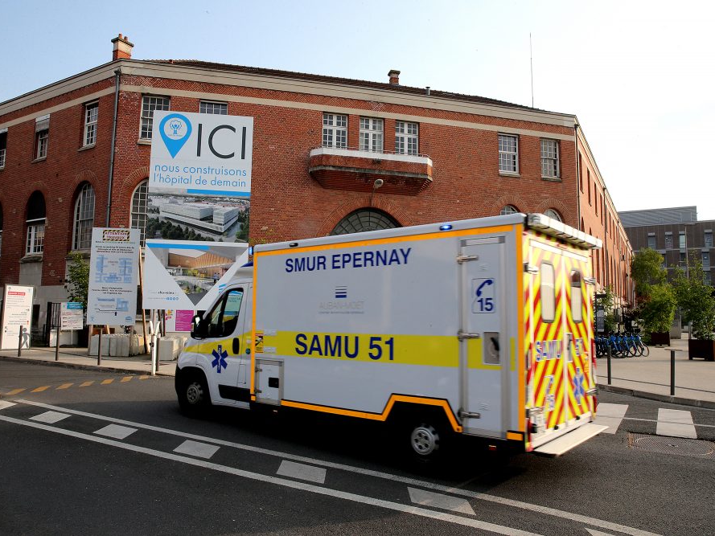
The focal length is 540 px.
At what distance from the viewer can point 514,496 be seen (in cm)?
520

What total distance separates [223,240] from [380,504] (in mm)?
10481

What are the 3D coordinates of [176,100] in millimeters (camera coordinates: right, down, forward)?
(-8144, -7562, 24297)

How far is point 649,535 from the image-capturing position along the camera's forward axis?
14.1 ft

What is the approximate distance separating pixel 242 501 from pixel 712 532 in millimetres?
3874

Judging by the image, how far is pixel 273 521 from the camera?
4.42 meters

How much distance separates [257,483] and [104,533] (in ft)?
5.28

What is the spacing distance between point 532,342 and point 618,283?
53.1 metres

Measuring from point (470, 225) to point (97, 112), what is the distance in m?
24.5

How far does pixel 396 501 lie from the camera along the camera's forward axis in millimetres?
4989

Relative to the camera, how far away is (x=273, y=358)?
7192mm

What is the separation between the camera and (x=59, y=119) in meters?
26.6

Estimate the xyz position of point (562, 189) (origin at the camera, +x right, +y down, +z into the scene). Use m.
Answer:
(10.63, -4.09, 28.46)

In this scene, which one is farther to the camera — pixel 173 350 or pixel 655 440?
pixel 173 350

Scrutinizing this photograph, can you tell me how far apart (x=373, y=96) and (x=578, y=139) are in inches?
483

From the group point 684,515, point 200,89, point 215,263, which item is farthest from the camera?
point 200,89

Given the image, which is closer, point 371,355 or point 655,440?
point 371,355

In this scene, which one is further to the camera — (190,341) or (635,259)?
(635,259)

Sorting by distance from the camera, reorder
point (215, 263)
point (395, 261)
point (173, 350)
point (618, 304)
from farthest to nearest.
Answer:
point (618, 304) → point (173, 350) → point (215, 263) → point (395, 261)

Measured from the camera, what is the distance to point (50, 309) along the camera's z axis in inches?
996

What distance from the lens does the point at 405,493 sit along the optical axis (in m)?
5.22

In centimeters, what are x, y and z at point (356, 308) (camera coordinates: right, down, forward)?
(-1, 48, 642)

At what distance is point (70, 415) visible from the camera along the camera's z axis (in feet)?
27.9
